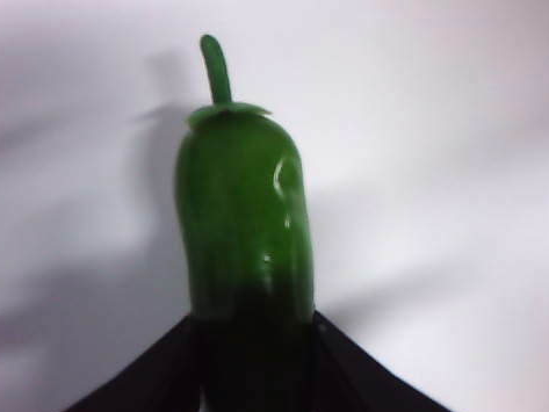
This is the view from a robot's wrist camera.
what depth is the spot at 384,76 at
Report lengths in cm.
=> 19.1 centimeters.
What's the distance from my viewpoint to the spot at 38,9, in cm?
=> 16.7 centimeters.
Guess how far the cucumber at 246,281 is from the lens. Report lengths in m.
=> 0.109 meters.
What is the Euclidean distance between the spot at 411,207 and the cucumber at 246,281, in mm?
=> 97 millimeters.
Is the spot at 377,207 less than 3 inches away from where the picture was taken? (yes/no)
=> No.
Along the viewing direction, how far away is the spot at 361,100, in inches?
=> 7.4 inches.
